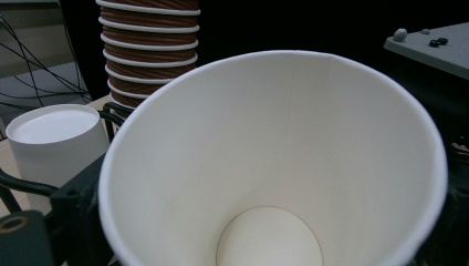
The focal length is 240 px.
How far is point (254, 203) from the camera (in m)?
0.14
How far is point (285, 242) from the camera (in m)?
0.13
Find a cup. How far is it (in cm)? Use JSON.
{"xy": [277, 166], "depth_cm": 12.5}
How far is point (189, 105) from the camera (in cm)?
9.5
